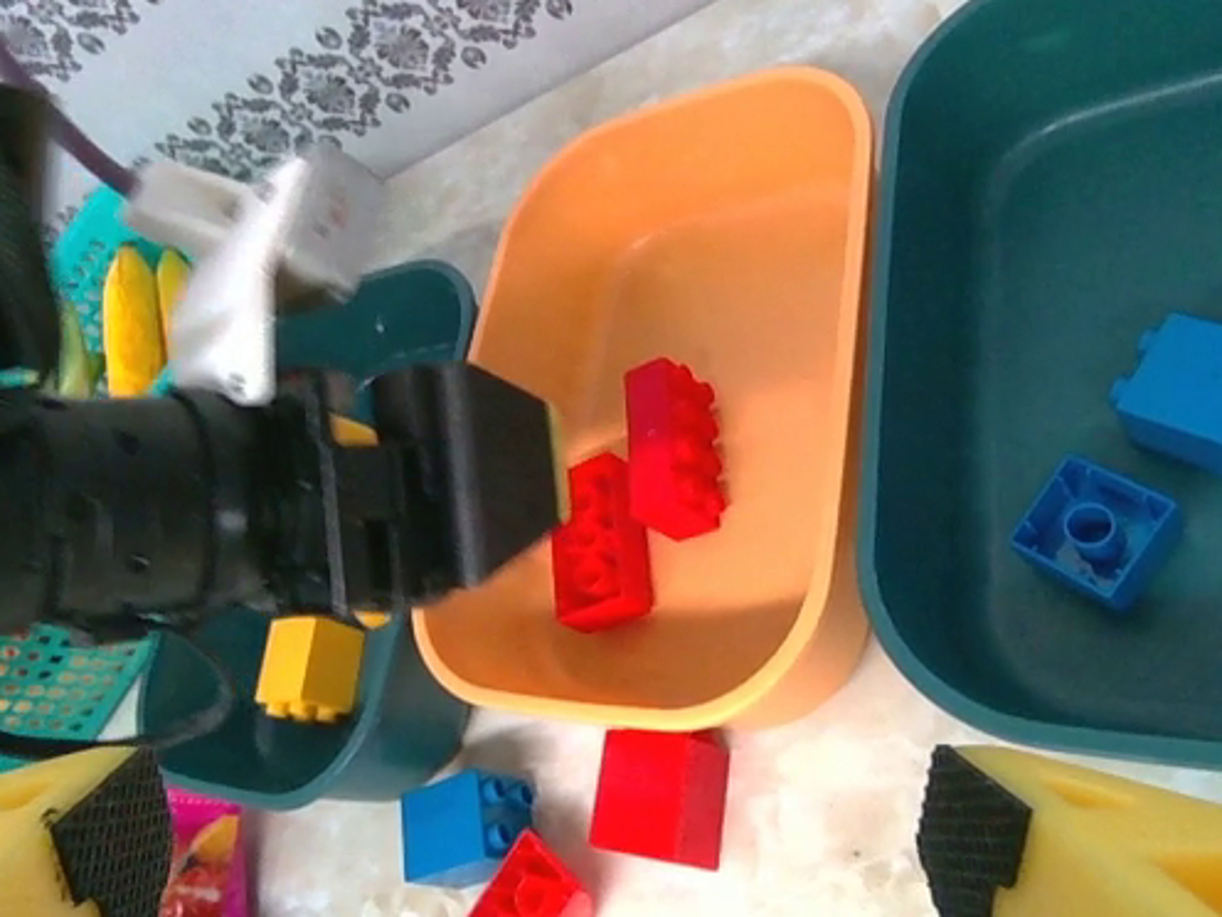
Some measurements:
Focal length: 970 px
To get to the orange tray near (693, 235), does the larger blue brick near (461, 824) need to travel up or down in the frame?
Up.

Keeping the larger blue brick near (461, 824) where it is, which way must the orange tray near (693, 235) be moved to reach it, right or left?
Left.

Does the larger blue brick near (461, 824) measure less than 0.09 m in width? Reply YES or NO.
YES.

